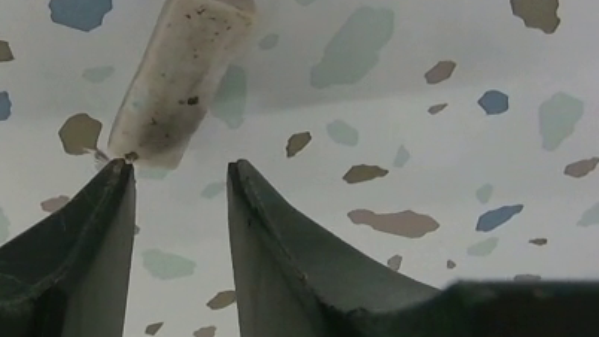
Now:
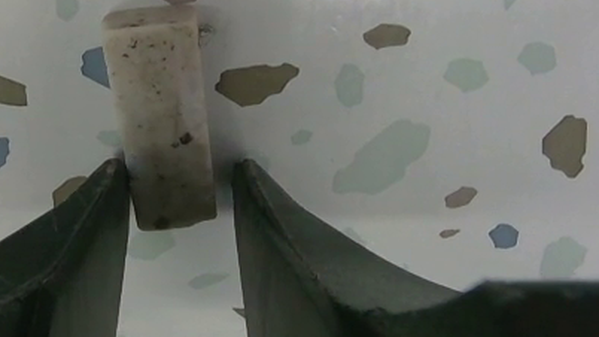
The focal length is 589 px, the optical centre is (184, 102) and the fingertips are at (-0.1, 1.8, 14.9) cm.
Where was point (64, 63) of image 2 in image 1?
[35, 14]
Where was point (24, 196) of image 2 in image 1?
[34, 139]
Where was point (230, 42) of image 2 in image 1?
out of view
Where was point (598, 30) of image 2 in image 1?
out of view
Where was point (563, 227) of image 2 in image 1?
[554, 84]
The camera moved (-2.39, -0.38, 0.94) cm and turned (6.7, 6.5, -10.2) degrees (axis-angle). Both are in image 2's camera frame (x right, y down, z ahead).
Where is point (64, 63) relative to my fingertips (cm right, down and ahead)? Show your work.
In image 1: (35, 14)
Lens distortion: small
Corrected for the turn = (35, 14) rotated by (-6.7, -6.5, 10.2) degrees = (-23, 50)
Parallax in x = -23 - 64 = -87 px
Pixels from centre = -23 - 184 = -207 px
Depth = (focal length * move right - pixels from centre * move ahead) / parallax = (589 * (-2.39) - (-207) * 0.94) / (-87) = (-1407.71 - (-194.58)) / (-87) = -1213.13 / (-87) = 13.9 cm
Right of the camera = (x - centre x) * depth / focal length = (64 - 184) * 13.9 / 589 = -2.8 cm
Down from the camera = (y - centre y) * depth / focal length = (63 - 102) * 13.9 / 589 = -0.9 cm
Offset = (right, down, depth) - fingertips = (-2.8, -0.9, 13.9) - (-0.1, 1.8, 14.9) = (-2.7, -2.7, -1.0) cm
Is that point where the fingertips would close? no
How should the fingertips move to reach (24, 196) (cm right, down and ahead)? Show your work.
In image 1: (34, 139)
Lens distortion: small
Corrected for the turn = (34, 139) rotated by (-6.7, -6.5, 10.2) degrees = (-52, 177)
Parallax in x = -52 - 24 = -76 px
Pixels from centre = -52 - 184 = -236 px
Depth = (focal length * move right - pixels from centre * move ahead) / parallax = (589 * (-2.39) - (-236) * 0.94) / (-76) = (-1407.71 - (-221.84)) / (-76) = -1185.87 / (-76) = 15.6 cm
Right of the camera = (x - centre x) * depth / focal length = (24 - 184) * 15.6 / 589 = -4.2 cm
Down from the camera = (y - centre y) * depth / focal length = (196 - 102) * 15.6 / 589 = 2.5 cm
Offset = (right, down, depth) - fingertips = (-4.2, 2.5, 15.6) - (-0.1, 1.8, 14.9) = (-4.1, 0.7, 0.7) cm
Is that point where the fingertips would close? maybe
